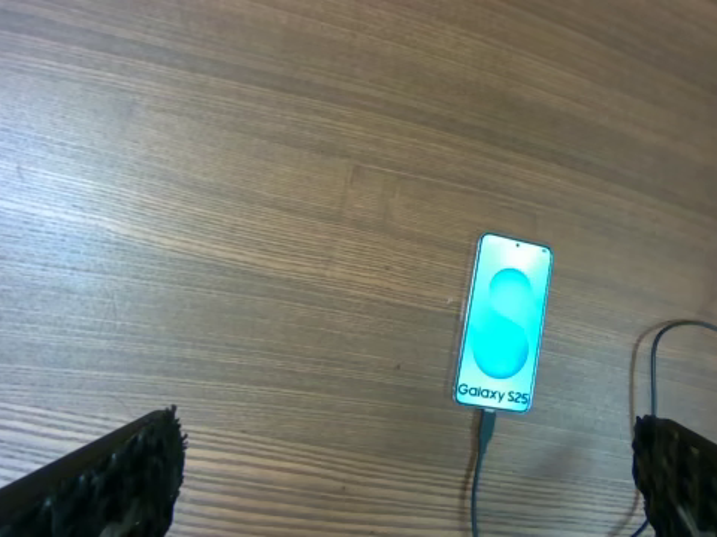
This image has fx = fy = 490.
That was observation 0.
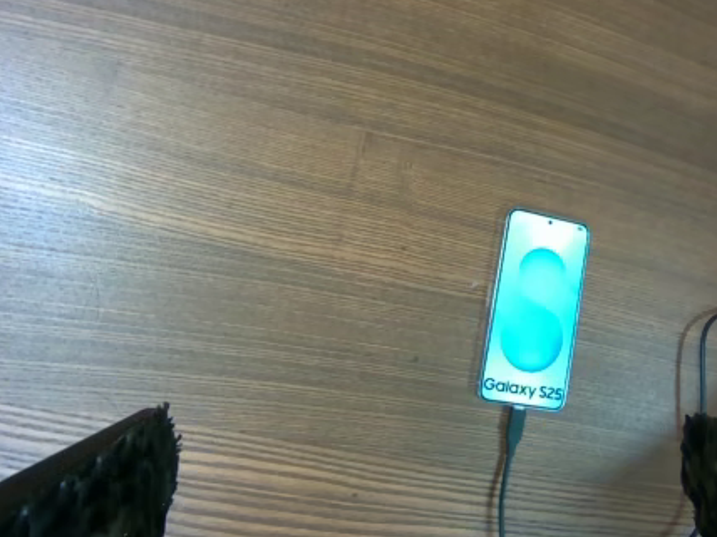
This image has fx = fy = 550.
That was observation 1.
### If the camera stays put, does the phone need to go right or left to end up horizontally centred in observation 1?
Left.

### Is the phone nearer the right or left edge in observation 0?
Right.

